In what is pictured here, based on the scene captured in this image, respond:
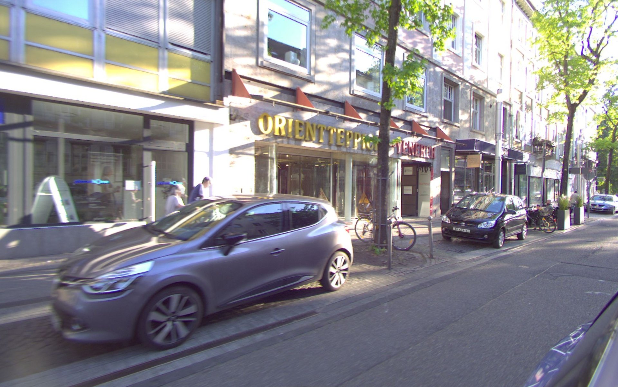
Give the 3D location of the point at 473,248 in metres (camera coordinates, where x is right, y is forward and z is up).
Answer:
(4.53, 8.58, -1.50)

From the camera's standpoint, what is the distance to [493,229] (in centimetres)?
880

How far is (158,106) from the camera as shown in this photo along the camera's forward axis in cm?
748

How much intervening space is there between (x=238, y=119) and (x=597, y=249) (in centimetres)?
1023

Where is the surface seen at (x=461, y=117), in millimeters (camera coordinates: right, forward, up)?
(8923, 18163, 3970)

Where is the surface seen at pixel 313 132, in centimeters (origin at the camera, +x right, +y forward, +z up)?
(31, 1090, 189)

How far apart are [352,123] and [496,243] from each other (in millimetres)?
6213

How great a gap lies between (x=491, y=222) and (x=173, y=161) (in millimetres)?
10122

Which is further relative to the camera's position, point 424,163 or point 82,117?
point 424,163

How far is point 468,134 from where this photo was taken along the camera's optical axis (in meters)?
18.8

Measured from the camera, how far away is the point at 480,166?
20441 millimetres

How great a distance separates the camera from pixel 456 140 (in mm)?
14602

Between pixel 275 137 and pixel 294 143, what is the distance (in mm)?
780

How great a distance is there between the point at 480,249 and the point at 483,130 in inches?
564

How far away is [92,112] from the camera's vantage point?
7877 mm

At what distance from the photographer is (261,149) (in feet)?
40.2

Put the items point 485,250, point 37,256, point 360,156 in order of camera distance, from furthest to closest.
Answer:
point 360,156
point 485,250
point 37,256

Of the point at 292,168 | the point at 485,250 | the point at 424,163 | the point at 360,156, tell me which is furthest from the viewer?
the point at 292,168

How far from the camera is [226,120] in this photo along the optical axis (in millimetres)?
8597

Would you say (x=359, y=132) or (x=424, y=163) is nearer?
(x=359, y=132)

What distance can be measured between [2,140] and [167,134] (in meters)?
7.90

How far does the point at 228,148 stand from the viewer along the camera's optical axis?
8.95m

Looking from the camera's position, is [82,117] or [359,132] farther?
[359,132]
